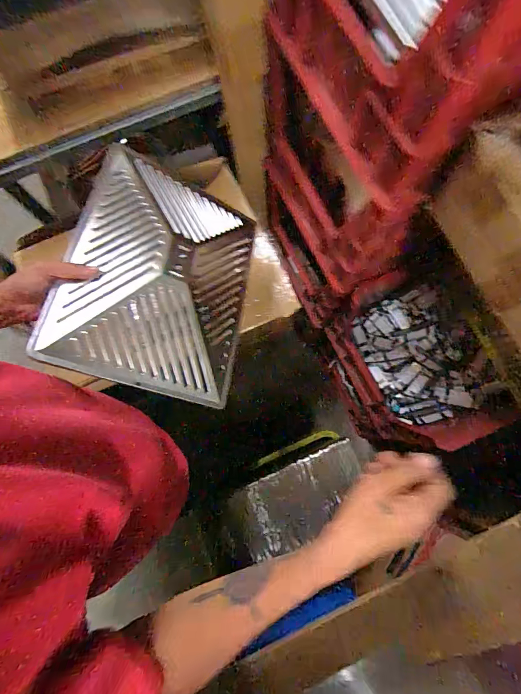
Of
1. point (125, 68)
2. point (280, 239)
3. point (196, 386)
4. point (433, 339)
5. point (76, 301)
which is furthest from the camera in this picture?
point (280, 239)

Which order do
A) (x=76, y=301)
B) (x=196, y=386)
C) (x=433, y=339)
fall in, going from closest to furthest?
(x=76, y=301) < (x=196, y=386) < (x=433, y=339)

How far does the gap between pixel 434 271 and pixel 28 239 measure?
110.2 centimetres

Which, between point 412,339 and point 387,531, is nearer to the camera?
point 387,531

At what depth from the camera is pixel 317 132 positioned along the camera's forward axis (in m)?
0.84

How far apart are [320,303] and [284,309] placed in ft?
1.00

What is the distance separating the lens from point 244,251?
0.74 metres

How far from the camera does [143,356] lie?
556mm

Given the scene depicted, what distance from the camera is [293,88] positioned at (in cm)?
76.7

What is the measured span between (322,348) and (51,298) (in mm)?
870

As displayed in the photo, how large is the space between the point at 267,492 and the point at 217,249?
745mm

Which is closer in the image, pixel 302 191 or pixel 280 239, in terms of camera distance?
pixel 302 191

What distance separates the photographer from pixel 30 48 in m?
0.73

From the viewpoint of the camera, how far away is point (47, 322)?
1.653 ft

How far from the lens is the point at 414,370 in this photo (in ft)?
3.37

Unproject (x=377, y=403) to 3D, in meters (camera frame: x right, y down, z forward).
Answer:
(0.357, 0.173, 1.094)

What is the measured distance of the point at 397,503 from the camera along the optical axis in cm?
36.9

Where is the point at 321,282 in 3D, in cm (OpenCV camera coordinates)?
(19.5, -20.4, 114.5)

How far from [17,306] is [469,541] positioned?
877mm

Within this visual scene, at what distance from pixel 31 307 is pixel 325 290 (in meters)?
0.83

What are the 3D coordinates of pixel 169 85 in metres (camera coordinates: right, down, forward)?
(-0.213, -0.615, 0.847)

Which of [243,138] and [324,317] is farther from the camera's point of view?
[324,317]

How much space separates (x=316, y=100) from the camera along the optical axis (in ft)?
2.51
